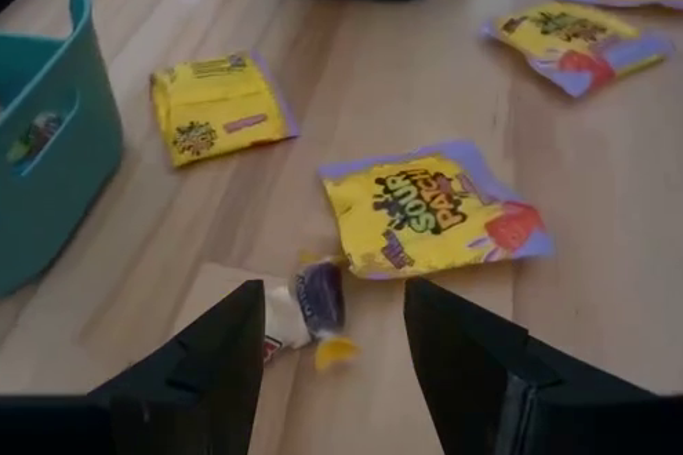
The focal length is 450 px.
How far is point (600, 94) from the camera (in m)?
0.245
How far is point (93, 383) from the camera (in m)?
0.179
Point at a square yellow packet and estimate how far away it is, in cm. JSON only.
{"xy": [220, 106], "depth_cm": 25.2}
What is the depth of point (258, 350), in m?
0.092
